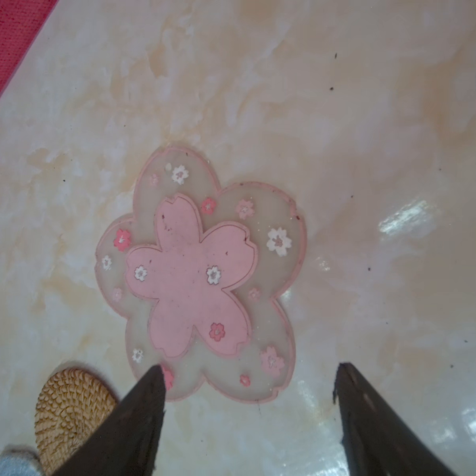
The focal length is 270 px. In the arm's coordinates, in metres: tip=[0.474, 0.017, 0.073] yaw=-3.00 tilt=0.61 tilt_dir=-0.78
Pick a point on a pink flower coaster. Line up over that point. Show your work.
Pink flower coaster: pixel (194, 283)
Going straight down, the gripper lands at: (287, 324)
Error right in the image ≈ -0.059 m
Error up in the image ≈ 0.019 m
Image right, in the arm's axes = (cos(yaw), sin(yaw)) = (cos(-3.00), sin(-3.00)) = (-0.990, -0.141)
Image up, in the arm's axes = (-sin(yaw), cos(yaw)) = (0.141, -0.990)
Move = error right * image right + error up * image up = -0.059 * (-0.990, -0.141) + 0.019 * (0.141, -0.990) = (0.061, -0.010) m
New position = tip + move = (0.474, 0.017) + (0.061, -0.010) = (0.535, 0.007) m
Distance to move = sqrt(0.061^2 + (-0.010)^2) = 0.062 m
Lined up before moving (within 0.02 m)? 0.062 >= 0.02, so no
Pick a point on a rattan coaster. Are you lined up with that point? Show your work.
Rattan coaster: pixel (75, 400)
Going straight down, the gripper lands at: (287, 324)
Error right in the image ≈ -0.165 m
Error up in the image ≈ -0.072 m
Image right, in the arm's axes = (cos(yaw), sin(yaw)) = (cos(-3.00), sin(-3.00)) = (-0.990, -0.141)
Image up, in the arm's axes = (-sin(yaw), cos(yaw)) = (0.141, -0.990)
Move = error right * image right + error up * image up = -0.165 * (-0.990, -0.141) + (-0.072) * (0.141, -0.990) = (0.153, 0.095) m
New position = tip + move = (0.474, 0.017) + (0.153, 0.095) = (0.627, 0.112) m
Distance to move = sqrt(0.153^2 + 0.095^2) = 0.180 m
Lined up (within 0.02 m)? 0.180 >= 0.02, so no
